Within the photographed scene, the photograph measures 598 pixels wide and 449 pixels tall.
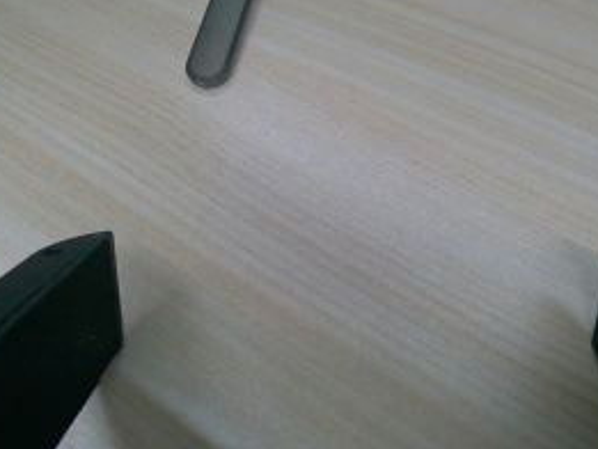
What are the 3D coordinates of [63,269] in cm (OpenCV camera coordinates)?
(-3.2, 0.6, 6.9)

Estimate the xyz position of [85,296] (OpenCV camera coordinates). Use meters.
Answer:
(-0.031, 0.011, 0.073)

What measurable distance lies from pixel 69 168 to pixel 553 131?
117mm

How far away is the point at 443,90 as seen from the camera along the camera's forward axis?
0.415 feet

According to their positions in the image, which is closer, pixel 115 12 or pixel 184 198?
pixel 184 198

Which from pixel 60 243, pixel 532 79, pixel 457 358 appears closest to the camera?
pixel 60 243

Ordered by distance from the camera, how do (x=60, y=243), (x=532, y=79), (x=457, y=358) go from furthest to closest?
(x=532, y=79) → (x=457, y=358) → (x=60, y=243)

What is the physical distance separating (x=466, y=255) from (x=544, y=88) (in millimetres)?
53

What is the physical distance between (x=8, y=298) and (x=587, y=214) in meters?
0.113

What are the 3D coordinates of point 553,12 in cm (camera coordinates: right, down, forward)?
(7.2, -6.0, 13.8)

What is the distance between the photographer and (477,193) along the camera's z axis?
4.48 inches

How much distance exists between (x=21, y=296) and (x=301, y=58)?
94mm

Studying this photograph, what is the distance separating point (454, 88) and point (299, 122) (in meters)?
0.042

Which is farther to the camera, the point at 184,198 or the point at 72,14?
the point at 72,14

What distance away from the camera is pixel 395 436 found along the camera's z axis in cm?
9.3

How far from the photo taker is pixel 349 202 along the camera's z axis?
0.372 feet

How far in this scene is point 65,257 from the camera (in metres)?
0.072

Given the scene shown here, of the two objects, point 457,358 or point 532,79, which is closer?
point 457,358

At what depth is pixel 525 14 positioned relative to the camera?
13.8 centimetres

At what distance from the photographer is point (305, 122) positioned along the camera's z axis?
123 mm

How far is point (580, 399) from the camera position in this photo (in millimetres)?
95

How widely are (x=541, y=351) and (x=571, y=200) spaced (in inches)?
1.45

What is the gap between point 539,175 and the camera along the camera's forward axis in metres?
0.116
